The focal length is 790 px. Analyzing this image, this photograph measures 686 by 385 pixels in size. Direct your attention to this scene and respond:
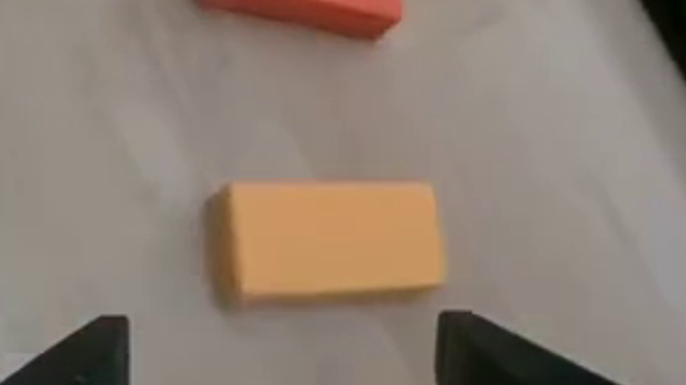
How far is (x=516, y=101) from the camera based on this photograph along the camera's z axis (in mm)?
270

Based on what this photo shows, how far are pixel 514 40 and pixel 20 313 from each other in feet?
0.602

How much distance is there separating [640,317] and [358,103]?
4.45 inches

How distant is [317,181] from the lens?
226 millimetres

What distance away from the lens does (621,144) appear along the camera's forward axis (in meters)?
0.286

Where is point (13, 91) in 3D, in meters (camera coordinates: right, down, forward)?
(-0.084, -0.026, 0.191)

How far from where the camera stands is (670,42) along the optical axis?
1.019 feet

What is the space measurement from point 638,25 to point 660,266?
0.294 feet

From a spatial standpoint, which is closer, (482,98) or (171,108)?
(171,108)

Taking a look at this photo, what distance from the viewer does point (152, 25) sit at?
21.6 cm

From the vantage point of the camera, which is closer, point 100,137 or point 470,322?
point 470,322

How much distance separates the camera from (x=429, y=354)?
8.94 inches

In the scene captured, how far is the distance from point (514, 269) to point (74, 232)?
13.2cm

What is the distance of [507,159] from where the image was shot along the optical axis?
0.855 feet

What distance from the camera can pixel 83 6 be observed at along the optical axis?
207 mm

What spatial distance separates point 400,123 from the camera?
0.246 meters

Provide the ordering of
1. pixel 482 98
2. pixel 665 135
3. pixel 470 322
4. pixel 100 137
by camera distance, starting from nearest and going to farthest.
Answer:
pixel 470 322 < pixel 100 137 < pixel 482 98 < pixel 665 135

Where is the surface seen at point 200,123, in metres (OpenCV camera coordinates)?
(-0.039, -0.019, 0.214)

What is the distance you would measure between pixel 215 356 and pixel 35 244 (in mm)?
53

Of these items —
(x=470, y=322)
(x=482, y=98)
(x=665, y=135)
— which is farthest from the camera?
(x=665, y=135)

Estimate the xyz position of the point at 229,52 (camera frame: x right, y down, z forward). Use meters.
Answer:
(-0.033, -0.040, 0.225)

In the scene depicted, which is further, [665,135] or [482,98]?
[665,135]

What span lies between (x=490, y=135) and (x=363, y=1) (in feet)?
0.199
